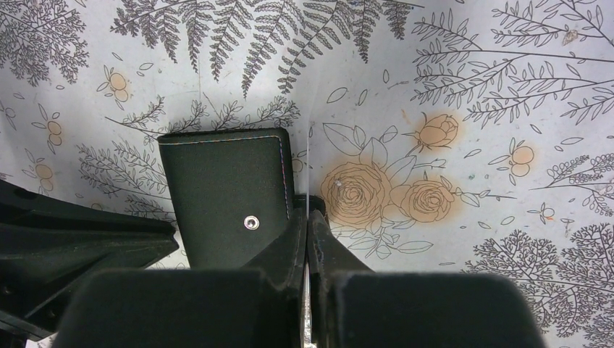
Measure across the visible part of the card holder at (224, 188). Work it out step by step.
Actual size ≈ 7.4 cm
Opposite edges: (172, 203), (293, 193)
Apparent size = √((293 - 172)² + (203 - 193)²) = 121 px
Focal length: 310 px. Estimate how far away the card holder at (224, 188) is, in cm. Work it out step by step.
Depth = focal length · actual size / apparent size = 310 · 7.4 / 121 = 19.0 cm
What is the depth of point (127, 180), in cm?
20.6
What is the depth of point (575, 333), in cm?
19.0
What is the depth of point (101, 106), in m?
0.190
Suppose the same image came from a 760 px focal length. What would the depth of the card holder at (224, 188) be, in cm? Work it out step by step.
Depth = focal length · actual size / apparent size = 760 · 7.4 / 121 = 46.5 cm
